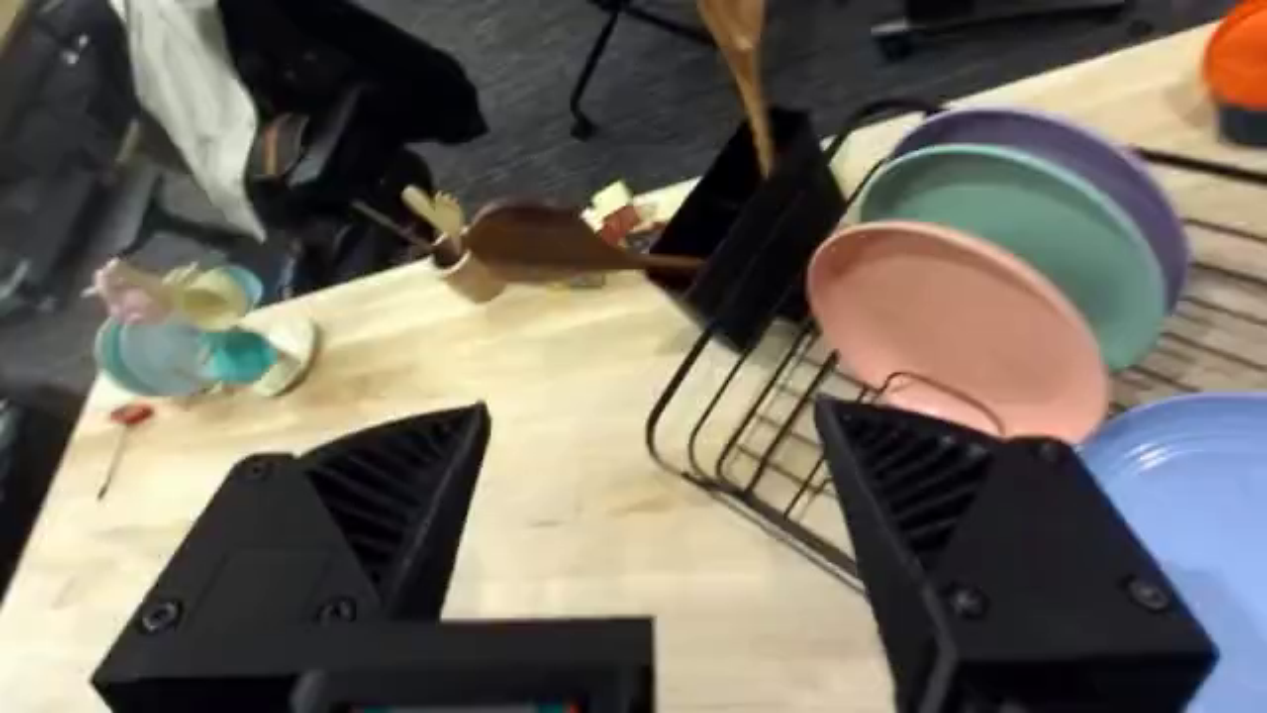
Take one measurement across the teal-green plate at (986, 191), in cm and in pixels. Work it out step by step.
Real span ≈ 15.5 cm
Edge pixels: (901, 157), (1164, 314)
Span in the image = sqrt((1164 - 901)^2 + (314 - 157)^2) = 306 px
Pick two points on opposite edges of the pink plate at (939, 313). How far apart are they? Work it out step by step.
Real span ≈ 16.9 cm
Edge pixels: (809, 284), (1104, 369)
Span in the image = sqrt((1104 - 809)^2 + (369 - 284)^2) = 307 px
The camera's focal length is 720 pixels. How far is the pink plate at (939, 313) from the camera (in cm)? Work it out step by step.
Distance from the camera = focal length * real span / span in the image = 720 * 16.9 / 307 = 39.6 cm
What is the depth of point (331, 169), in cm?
137.1
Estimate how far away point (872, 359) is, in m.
0.484
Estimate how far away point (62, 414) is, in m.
2.034
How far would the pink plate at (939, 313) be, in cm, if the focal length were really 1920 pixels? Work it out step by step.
Distance from the camera = focal length * real span / span in the image = 1920 * 16.9 / 307 = 105.7 cm
